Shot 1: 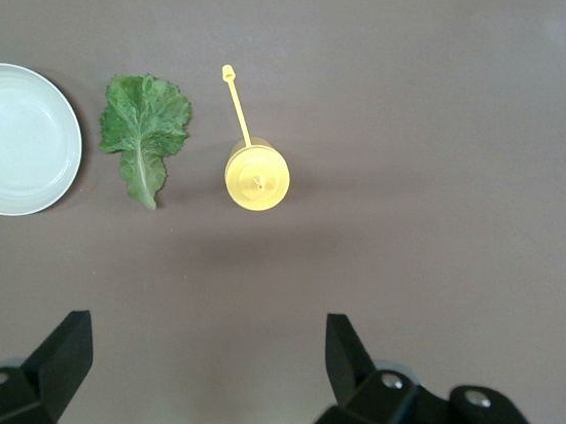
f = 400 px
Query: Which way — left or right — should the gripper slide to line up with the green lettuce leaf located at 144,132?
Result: left
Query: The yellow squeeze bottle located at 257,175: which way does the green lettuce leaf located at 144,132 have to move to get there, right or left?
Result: right
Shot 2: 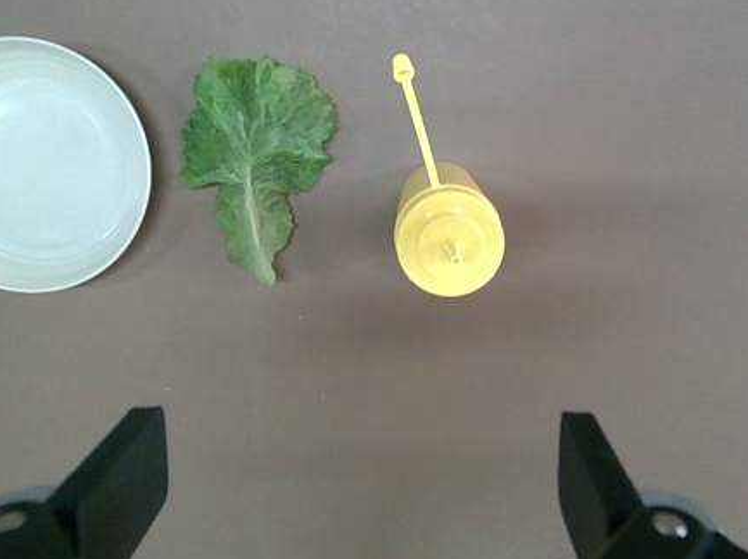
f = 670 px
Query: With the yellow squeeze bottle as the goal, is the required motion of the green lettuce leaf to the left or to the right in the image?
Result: right
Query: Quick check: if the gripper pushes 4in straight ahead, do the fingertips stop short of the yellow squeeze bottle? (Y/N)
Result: Y
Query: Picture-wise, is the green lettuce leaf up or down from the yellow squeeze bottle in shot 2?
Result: up
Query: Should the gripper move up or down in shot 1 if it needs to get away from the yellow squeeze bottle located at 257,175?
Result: down
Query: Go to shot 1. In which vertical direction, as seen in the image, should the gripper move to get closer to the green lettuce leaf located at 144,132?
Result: up
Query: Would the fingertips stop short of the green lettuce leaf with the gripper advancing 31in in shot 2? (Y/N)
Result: N
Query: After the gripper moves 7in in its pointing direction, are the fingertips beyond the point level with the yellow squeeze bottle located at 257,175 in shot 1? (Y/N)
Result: N
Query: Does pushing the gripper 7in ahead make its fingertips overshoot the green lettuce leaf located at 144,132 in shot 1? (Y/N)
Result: N
